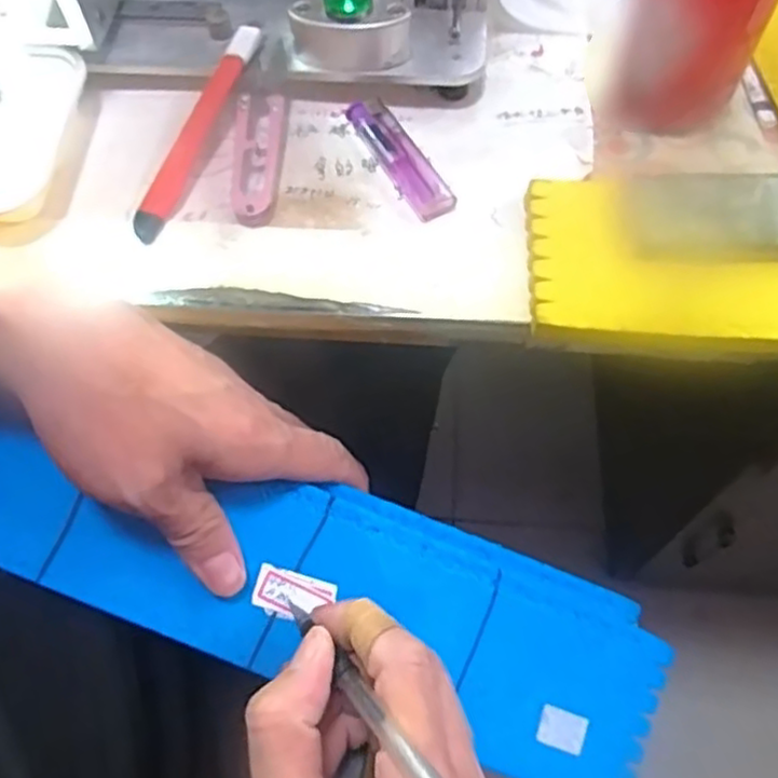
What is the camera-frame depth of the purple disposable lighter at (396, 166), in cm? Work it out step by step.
Edge pixels: (354, 101), (441, 216)
Actual size parallel to the image plane ≈ 6.8 cm
Apparent size = √((441 - 354)² + (216 - 101)²) = 144 px
Focal length ≈ 740 px
Distance from the camera = focal length × actual size / apparent size = 740 × 6.8 / 144 = 34.9 cm
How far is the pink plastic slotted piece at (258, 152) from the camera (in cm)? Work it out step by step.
Edge pixels: (262, 94), (255, 227)
Actual size parallel to the image plane ≈ 6.3 cm
Apparent size = √((262 - 255)² + (227 - 94)²) = 133 px
Distance from the camera = focal length × actual size / apparent size = 740 × 6.3 / 133 = 35.1 cm
